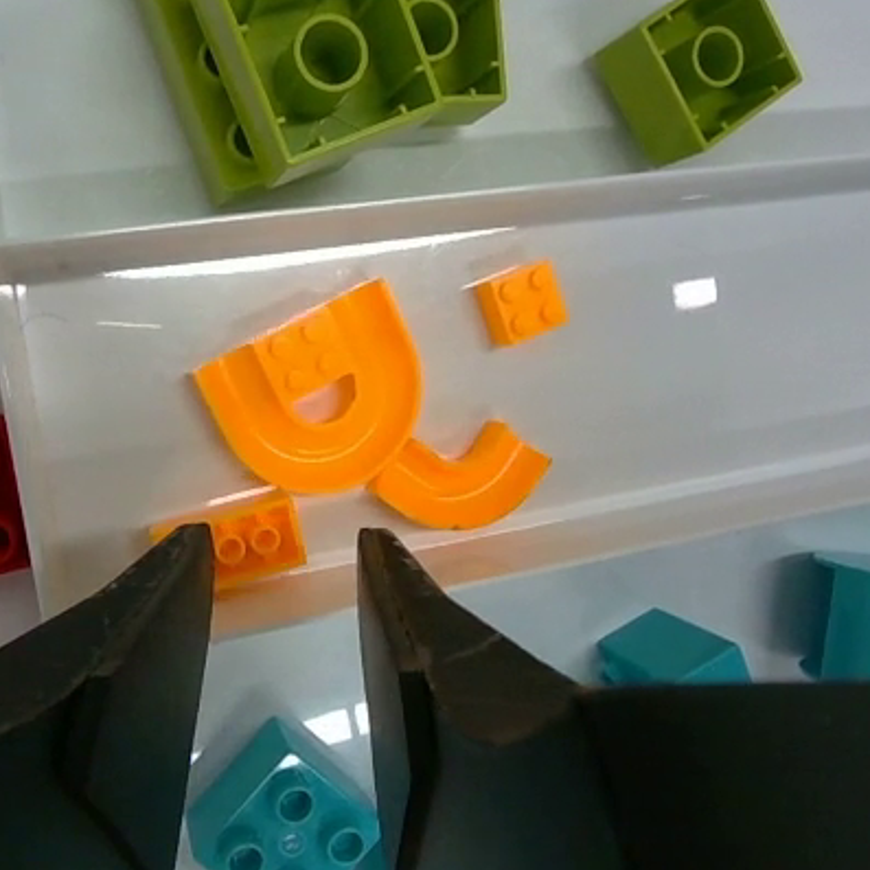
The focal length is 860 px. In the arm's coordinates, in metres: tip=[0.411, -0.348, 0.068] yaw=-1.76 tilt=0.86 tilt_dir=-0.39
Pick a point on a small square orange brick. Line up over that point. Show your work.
Small square orange brick: pixel (522, 299)
Where the gripper would land: (261, 518)
Error right in the picture ≈ 0.062 m
Error up in the picture ≈ 0.050 m
Picture right, in the arm's axes = (cos(yaw), sin(yaw)) = (cos(-1.76), sin(-1.76)) = (-0.188, -0.982)
Picture up, in the arm's axes = (-sin(yaw), cos(yaw)) = (0.982, -0.188)
Move = error right * picture right + error up * picture up = 0.062 * (-0.188, -0.982) + 0.050 * (0.982, -0.188) = (0.037, -0.070) m
Goal = tip + move = (0.411, -0.348) + (0.037, -0.070) = (0.448, -0.418) m
Length of the move = sqrt(0.037^2 + (-0.070)^2) = 0.079 m
Lined up to begin with (within 0.02 m)? 0.079 >= 0.02, so no
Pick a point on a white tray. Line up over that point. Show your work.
White tray: pixel (842, 375)
Where the gripper would land: (261, 518)
Error right in the picture ≈ 0.163 m
Error up in the picture ≈ 0.032 m
Picture right, in the arm's axes = (cos(yaw), sin(yaw)) = (cos(-1.76), sin(-1.76)) = (-0.188, -0.982)
Picture up, in the arm's axes = (-sin(yaw), cos(yaw)) = (0.982, -0.188)
Move = error right * picture right + error up * picture up = 0.163 * (-0.188, -0.982) + 0.032 * (0.982, -0.188) = (0.001, -0.166) m
Goal = tip + move = (0.411, -0.348) + (0.001, -0.166) = (0.412, -0.514) m
Length of the move = sqrt(0.001^2 + (-0.166)^2) = 0.166 m
Lined up to begin with (within 0.02 m)? 0.166 >= 0.02, so no
